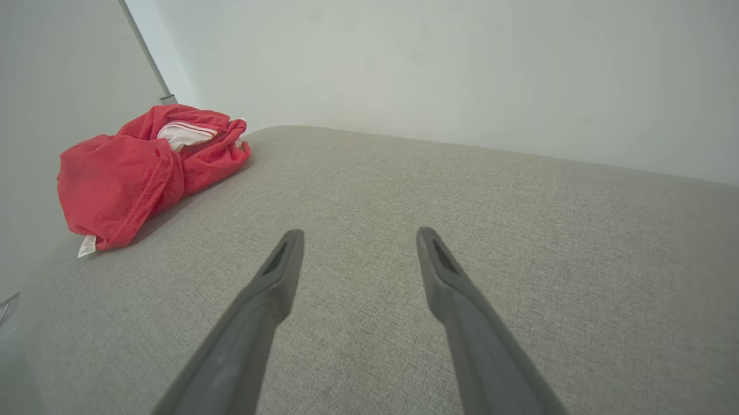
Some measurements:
the surface at (145, 319) depth value (mm):
236
more distant: the surface at (413, 312) or the surface at (111, 167):
surface at (111, 167)
sensor-to-surface at (526, 60) distance (mm):
427
